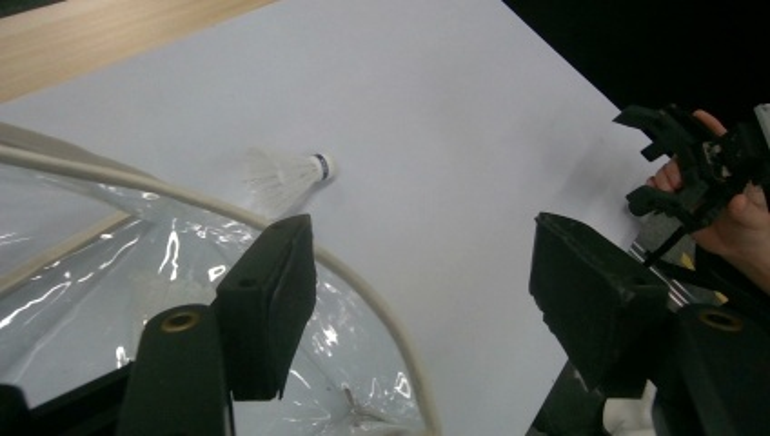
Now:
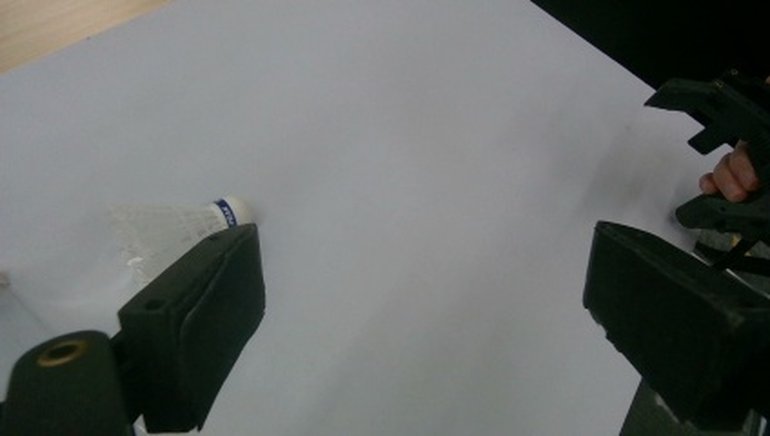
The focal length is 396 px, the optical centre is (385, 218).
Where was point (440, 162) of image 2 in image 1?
[463, 148]
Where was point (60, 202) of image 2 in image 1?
[201, 144]
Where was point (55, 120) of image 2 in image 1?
[194, 84]
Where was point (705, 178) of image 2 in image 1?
[649, 180]
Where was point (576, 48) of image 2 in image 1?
[567, 74]
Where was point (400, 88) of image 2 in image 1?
[436, 89]
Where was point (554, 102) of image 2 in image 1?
[548, 114]
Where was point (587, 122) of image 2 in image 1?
[571, 132]
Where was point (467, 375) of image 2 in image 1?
[475, 296]
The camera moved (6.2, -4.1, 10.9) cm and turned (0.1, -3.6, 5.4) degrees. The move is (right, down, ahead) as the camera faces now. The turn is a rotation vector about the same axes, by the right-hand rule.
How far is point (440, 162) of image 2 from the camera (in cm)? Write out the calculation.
In image 1: (463, 148)
Lens distortion: small
With the camera's turn undone = (463, 148) rotated by (-0.1, 3.6, -5.4) degrees = (482, 139)
Parallax in x = 482 - 440 = 42 px
Pixels from centre = 482 - 385 = 97 px
Depth = (focal length * move right - pixels from centre * move ahead) / parallax = (396 * 6.2 - 97 * 10.9) / 42 = (2455.2 - 1057.3) / 42 = 1397.9 / 42 = 33.3 cm
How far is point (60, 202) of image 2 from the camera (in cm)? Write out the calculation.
In image 1: (201, 144)
Lens distortion: small
With the camera's turn undone = (201, 144) rotated by (-0.1, 3.6, -5.4) degrees = (225, 163)
Parallax in x = 225 - 60 = 165 px
Pixels from centre = 225 - 385 = -160 px
Depth = (focal length * move right - pixels from centre * move ahead) / parallax = (396 * 6.2 - (-160) * 10.9) / 165 = (2455.2 - (-1744)) / 165 = 4199.2 / 165 = 25.4 cm
